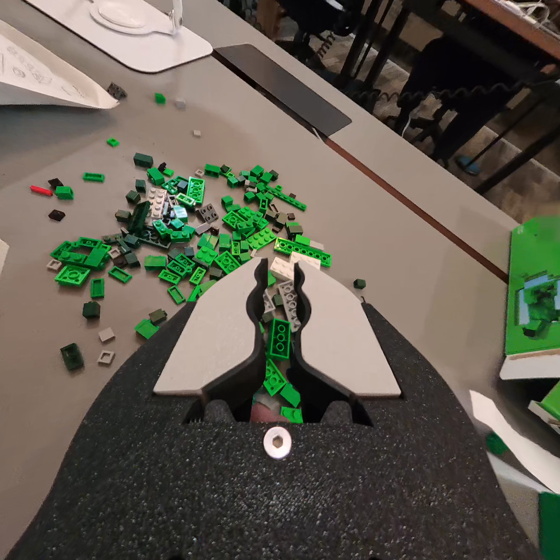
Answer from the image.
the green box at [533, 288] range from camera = 0.29 metres
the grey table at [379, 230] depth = 0.31 metres
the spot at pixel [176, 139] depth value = 0.28 metres
